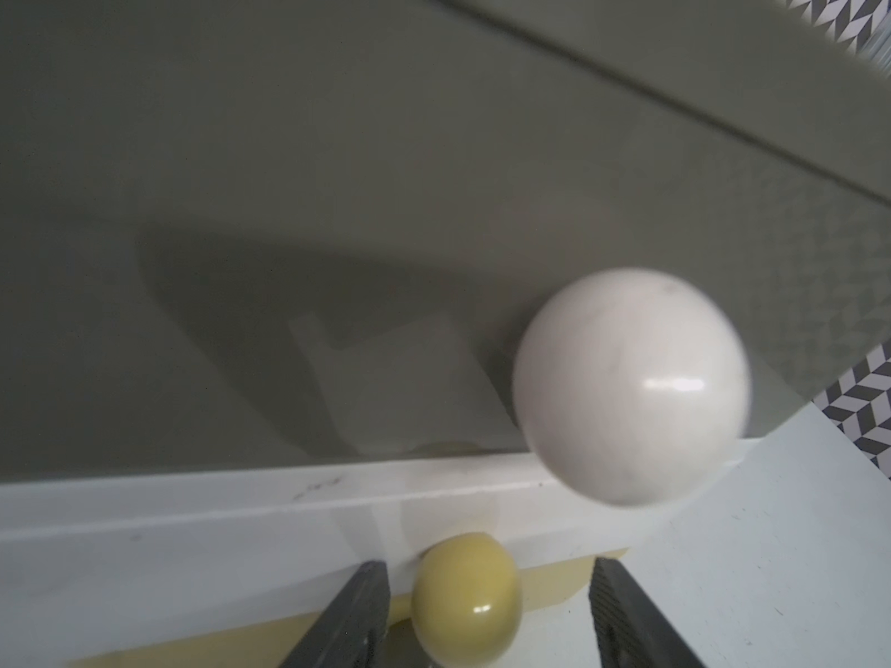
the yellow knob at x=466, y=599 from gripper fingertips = 6 mm
